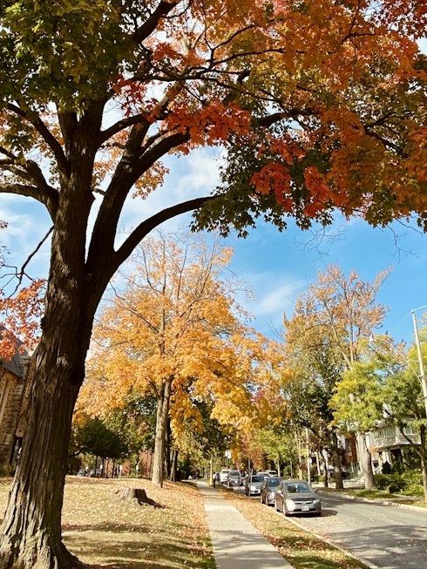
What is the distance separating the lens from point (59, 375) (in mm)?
9280

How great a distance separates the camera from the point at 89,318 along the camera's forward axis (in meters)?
9.84

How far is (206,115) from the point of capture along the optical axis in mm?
8801

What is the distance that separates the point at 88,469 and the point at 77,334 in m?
48.5

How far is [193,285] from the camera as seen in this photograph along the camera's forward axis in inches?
1120

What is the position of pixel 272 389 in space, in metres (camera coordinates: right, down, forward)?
(2.93, 4.86, 29.43)

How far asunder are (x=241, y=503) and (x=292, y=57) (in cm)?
2880

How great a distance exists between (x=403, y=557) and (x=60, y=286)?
11.1 m

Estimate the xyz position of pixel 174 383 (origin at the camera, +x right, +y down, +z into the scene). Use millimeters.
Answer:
(-1880, 4621, 29645)

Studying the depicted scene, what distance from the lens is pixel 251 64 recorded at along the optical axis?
32.3ft

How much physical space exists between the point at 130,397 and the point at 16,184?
86.1 ft

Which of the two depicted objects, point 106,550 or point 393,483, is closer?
point 106,550

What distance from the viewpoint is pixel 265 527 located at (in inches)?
822

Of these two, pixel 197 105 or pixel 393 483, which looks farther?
pixel 393 483

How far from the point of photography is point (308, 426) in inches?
1863

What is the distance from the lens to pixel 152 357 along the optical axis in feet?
85.4

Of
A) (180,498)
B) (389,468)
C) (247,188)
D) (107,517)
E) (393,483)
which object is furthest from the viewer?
(389,468)

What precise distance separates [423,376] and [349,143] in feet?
74.9

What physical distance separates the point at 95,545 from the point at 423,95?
34.0 feet

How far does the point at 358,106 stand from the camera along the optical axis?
363 inches

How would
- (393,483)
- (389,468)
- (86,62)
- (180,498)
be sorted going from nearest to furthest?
(86,62)
(180,498)
(393,483)
(389,468)

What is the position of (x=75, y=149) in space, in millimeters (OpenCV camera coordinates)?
(-2415, -2387, 9727)
